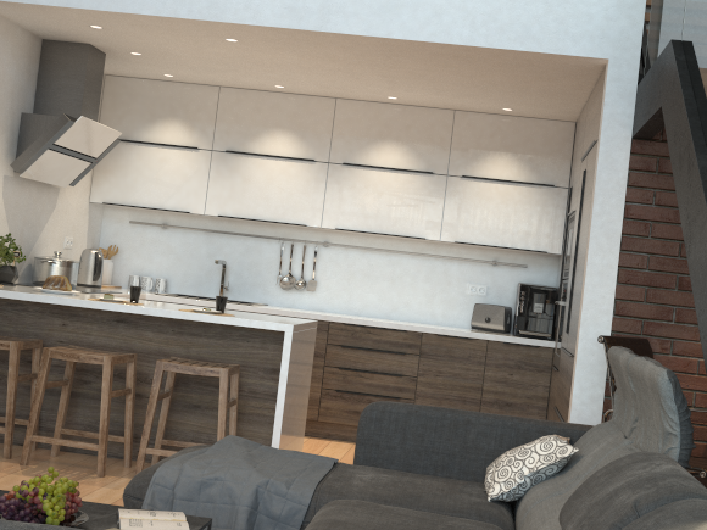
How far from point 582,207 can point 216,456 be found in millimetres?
3100

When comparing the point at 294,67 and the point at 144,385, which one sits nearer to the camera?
the point at 144,385

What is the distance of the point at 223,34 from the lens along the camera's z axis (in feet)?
19.9

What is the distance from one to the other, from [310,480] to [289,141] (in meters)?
4.39

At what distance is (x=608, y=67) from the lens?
18.0 ft

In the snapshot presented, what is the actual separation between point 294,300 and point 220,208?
2.90ft

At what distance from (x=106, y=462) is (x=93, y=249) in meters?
2.20

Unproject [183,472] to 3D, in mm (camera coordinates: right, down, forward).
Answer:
(-575, 702, 3717)

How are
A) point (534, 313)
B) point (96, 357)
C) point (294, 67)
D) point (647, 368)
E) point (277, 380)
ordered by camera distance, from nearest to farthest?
1. point (647, 368)
2. point (96, 357)
3. point (277, 380)
4. point (294, 67)
5. point (534, 313)

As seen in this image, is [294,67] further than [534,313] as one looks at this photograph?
No

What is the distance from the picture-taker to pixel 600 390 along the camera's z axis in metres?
5.46

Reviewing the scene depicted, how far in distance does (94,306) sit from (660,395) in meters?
3.63

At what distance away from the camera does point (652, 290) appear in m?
5.44

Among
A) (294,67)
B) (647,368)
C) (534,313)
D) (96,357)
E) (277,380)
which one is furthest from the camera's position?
(534,313)

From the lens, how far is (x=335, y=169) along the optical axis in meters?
7.77

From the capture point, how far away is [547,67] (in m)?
5.88

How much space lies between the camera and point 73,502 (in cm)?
314

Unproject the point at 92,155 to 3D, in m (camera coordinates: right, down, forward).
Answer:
(-1.73, -0.73, 7.24)

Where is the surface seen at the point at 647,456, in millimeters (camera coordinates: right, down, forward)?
(765, 497, 2789)

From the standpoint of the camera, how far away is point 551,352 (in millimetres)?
7284

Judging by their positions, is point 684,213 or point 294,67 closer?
point 684,213

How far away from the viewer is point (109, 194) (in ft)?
26.2

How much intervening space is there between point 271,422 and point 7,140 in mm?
2391
